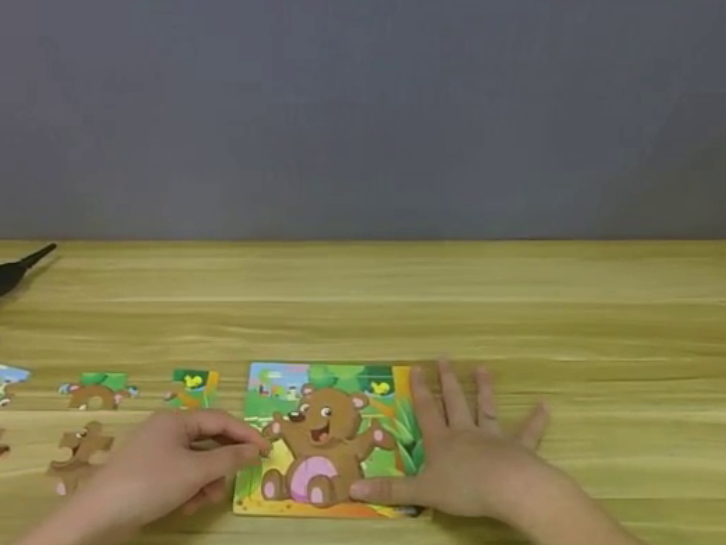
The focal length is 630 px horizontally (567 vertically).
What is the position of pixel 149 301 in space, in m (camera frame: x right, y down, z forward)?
(-0.211, 0.032, 0.605)

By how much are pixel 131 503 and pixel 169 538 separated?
83 mm

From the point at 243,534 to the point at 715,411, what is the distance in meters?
0.394

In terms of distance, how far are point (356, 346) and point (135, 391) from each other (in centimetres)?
20.1

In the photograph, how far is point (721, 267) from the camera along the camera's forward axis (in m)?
0.669

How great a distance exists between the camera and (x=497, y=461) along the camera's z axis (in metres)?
0.434

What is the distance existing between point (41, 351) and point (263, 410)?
0.726 feet

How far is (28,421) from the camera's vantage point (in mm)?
505

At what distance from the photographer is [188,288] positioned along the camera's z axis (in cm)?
61.7

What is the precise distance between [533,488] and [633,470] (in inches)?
5.58

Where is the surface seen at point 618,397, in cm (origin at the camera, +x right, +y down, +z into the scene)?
(21.3, 11.6, 55.0)

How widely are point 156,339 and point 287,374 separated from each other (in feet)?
0.434

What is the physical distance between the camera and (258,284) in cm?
62.2

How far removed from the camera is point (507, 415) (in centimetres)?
53.3

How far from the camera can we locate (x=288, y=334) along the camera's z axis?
58.9cm

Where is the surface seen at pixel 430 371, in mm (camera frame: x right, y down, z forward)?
(58, 96, 558)

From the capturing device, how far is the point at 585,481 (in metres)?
0.493

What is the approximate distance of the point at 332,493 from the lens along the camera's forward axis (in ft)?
1.552
